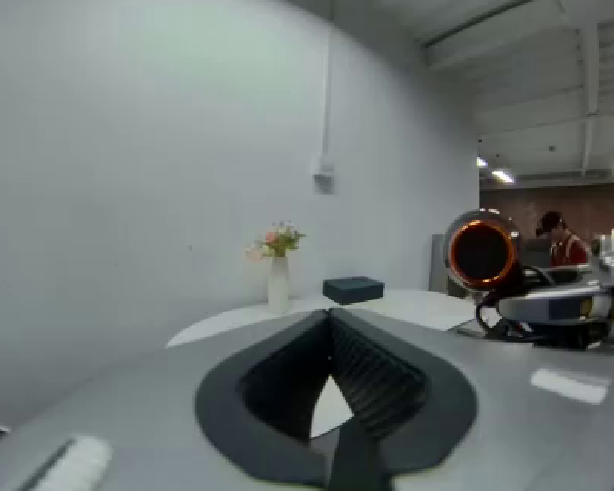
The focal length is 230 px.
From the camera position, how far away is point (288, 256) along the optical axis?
3.128ft

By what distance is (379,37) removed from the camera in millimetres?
1045

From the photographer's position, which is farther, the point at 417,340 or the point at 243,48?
the point at 243,48

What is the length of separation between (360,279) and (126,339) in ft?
3.179

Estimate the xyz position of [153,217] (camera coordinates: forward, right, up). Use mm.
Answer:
(687, -505, 75)

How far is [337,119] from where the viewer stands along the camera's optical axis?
979 millimetres

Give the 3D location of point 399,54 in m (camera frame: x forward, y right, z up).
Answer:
(1.145, 0.617, 1.247)

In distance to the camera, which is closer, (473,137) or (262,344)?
(262,344)

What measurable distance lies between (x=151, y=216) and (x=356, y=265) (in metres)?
0.899

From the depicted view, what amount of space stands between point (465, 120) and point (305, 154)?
70.73 inches

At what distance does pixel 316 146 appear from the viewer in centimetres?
94.3

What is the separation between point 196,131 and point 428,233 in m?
1.453

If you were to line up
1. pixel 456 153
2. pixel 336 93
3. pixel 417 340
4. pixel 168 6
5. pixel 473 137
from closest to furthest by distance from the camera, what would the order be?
pixel 417 340 < pixel 168 6 < pixel 336 93 < pixel 456 153 < pixel 473 137

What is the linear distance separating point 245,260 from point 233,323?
0.237 meters

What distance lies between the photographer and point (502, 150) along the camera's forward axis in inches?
112.66

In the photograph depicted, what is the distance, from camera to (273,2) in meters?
0.713

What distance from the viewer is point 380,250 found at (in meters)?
1.222

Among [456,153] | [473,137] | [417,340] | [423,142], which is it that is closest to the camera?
[417,340]

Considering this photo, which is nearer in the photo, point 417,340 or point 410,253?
point 417,340

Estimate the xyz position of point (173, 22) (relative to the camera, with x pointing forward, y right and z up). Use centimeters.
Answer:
(55.7, -52.8, 80.8)

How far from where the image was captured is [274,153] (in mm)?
857

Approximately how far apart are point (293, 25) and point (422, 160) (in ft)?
3.650

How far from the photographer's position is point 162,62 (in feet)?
1.928
